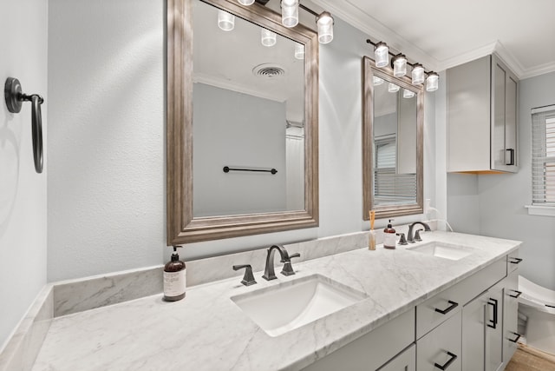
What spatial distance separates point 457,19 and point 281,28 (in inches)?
51.4

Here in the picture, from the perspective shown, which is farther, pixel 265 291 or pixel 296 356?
pixel 265 291

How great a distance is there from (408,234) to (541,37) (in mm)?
1829

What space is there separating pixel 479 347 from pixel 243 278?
1.35m

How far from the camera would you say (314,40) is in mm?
1439

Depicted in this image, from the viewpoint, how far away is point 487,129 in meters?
2.12

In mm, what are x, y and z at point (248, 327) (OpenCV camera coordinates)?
(-82, 403, 740)

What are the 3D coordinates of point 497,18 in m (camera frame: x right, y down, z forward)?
(1.48, -1.12, 1.75)

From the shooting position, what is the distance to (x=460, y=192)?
8.43ft

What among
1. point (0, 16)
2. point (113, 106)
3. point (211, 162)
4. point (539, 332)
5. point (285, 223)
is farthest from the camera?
point (539, 332)

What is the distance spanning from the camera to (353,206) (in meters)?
1.66

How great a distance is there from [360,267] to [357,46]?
138 centimetres

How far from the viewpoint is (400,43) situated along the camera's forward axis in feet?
6.45

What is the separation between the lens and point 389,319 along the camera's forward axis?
0.83 meters

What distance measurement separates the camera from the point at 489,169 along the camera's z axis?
2.12m

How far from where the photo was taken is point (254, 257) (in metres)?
1.18

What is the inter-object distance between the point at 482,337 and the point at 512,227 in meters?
1.79

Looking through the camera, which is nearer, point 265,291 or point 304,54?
point 265,291

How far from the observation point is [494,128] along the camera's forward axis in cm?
215

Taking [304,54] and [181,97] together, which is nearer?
[181,97]

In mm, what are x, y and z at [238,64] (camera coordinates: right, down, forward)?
(-178, -557, 1206)

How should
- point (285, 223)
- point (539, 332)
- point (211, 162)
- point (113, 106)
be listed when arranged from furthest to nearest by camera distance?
1. point (539, 332)
2. point (285, 223)
3. point (211, 162)
4. point (113, 106)

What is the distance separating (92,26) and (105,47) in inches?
2.7
